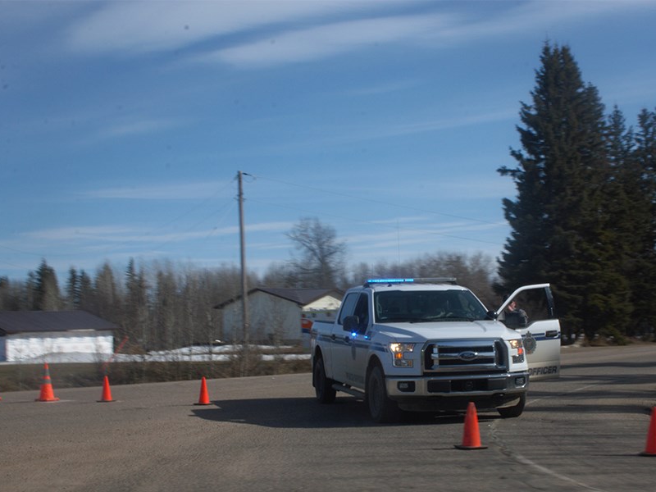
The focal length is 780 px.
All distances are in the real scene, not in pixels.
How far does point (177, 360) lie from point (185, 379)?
935mm

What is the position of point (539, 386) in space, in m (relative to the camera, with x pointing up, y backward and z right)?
(-3.32, -18.43, 4.98)

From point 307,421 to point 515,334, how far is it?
12.0 feet

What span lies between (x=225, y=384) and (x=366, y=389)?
10.9 metres

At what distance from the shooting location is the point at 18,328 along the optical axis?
68502 mm

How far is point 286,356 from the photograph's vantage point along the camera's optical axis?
32991 mm

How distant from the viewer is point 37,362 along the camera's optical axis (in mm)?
47926

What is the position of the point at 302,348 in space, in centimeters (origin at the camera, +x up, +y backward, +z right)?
(-474, -3645, -116)

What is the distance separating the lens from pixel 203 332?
3114 cm

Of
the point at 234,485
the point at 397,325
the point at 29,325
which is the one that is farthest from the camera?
the point at 29,325

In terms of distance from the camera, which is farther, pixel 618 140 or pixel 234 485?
pixel 618 140

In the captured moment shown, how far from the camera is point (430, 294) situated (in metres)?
13.1

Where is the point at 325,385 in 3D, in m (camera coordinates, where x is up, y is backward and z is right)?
(-2.70, -15.16, -0.04)

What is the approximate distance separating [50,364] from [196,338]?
903 cm

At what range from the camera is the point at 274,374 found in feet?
93.2

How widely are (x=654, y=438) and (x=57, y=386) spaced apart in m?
22.6

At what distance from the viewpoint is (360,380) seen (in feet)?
42.1

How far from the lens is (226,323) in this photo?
67104 millimetres

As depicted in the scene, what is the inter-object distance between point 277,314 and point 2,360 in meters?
43.3

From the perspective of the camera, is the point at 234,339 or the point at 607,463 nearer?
the point at 607,463

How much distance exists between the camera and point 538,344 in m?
13.8

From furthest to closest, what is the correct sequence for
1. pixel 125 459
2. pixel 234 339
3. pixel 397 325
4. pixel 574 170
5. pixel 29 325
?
pixel 29 325 > pixel 574 170 > pixel 234 339 > pixel 397 325 > pixel 125 459

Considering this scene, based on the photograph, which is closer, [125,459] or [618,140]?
[125,459]
